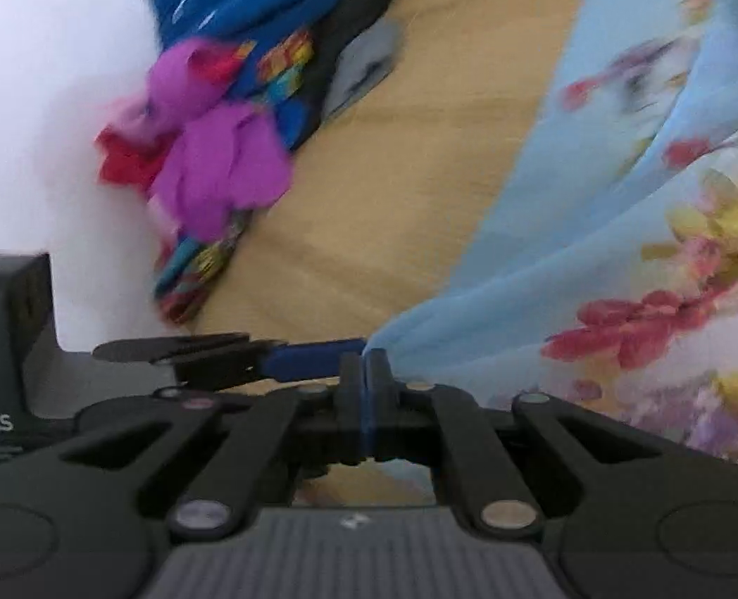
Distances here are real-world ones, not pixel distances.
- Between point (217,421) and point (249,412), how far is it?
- Roughly 0.6 cm.
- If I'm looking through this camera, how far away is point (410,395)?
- Roughly 10.9 cm.
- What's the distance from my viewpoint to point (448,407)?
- Roughly 9.8 cm.
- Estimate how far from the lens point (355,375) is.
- Roughly 12.0 cm.
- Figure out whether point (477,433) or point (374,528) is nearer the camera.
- Point (374,528).
